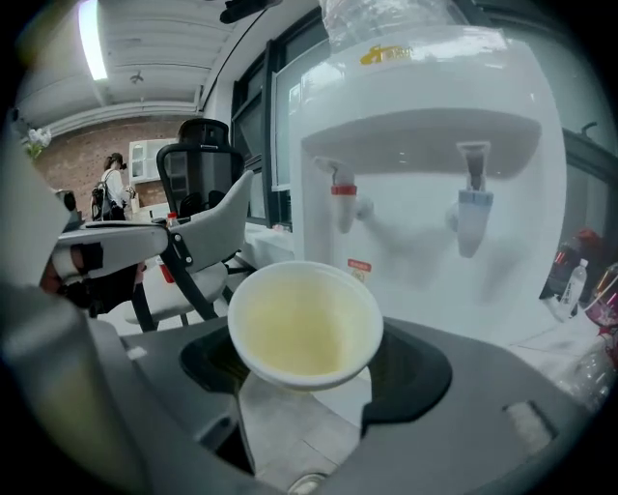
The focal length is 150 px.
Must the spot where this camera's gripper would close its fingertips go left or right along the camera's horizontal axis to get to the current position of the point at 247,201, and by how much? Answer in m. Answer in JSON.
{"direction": "left", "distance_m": 0.210}

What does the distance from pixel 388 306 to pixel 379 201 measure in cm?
13.6

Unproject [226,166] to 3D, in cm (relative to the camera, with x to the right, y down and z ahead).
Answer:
(-50.4, -45.4, 72.6)

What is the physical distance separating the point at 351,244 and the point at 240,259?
1.500 m

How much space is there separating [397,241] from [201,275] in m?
0.570

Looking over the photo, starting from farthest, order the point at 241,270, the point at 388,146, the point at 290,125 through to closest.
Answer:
the point at 241,270
the point at 290,125
the point at 388,146

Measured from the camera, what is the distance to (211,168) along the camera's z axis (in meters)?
0.666

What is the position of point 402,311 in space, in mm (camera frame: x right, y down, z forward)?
(115, 87, 159)

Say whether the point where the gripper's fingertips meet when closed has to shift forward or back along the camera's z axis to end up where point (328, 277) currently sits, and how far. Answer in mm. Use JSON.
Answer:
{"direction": "back", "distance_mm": 24}

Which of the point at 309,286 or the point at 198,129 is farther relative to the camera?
the point at 198,129

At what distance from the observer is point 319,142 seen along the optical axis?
0.155 m

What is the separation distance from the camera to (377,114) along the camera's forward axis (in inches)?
3.85

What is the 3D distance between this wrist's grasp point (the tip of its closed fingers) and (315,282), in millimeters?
39

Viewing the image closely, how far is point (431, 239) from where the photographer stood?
12.5 centimetres

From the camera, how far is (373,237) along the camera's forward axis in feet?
0.559

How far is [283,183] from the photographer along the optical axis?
1249 mm

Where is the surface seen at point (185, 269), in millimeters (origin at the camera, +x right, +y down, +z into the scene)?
(-282, 57, 262)

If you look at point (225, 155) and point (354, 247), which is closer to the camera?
point (354, 247)

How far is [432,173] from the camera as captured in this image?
109mm

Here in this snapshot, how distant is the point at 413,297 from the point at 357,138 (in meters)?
0.189

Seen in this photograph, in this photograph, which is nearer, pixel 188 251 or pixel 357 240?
pixel 357 240

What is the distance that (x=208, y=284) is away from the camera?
393mm

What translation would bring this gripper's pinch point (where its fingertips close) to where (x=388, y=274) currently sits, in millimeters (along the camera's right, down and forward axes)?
(102, -16, 59)

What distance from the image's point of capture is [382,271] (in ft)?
0.559

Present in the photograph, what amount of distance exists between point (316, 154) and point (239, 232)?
356 mm

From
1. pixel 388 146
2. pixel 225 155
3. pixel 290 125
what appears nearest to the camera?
pixel 388 146

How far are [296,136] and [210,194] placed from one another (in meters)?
0.816
